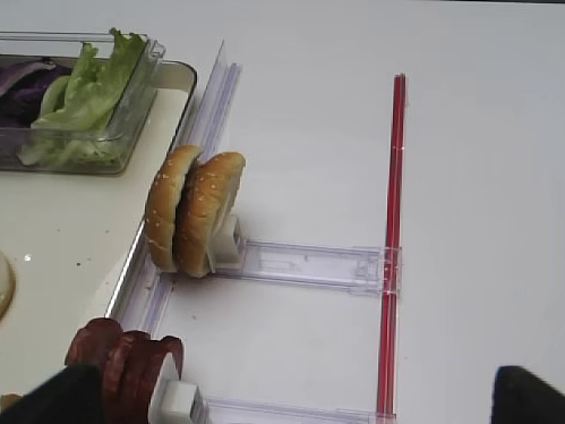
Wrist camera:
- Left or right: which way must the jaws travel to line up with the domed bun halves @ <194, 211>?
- left
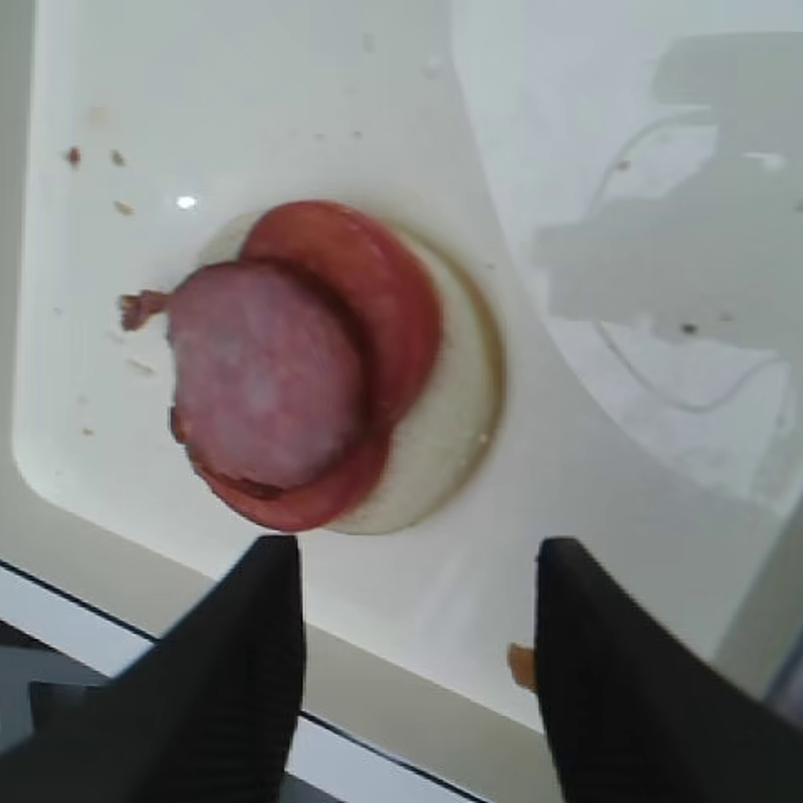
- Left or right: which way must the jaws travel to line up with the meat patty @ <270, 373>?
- left
